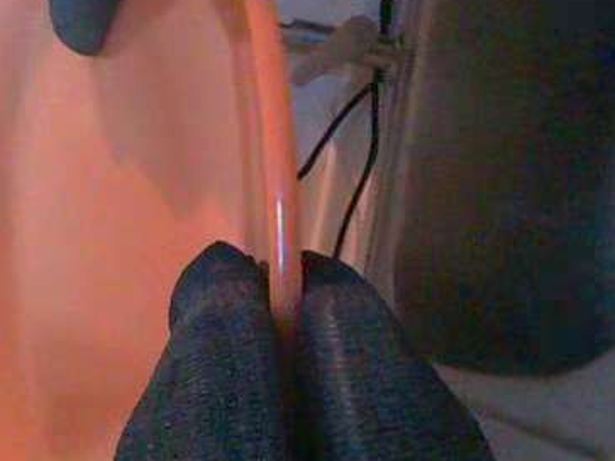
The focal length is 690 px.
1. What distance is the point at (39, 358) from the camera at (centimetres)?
21.1 cm
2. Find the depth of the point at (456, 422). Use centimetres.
6.7 cm
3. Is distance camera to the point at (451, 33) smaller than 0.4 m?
no
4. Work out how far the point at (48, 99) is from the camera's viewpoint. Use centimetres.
20.2 cm
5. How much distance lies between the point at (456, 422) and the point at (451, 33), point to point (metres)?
0.482 m
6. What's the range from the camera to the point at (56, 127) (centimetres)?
19.9 cm
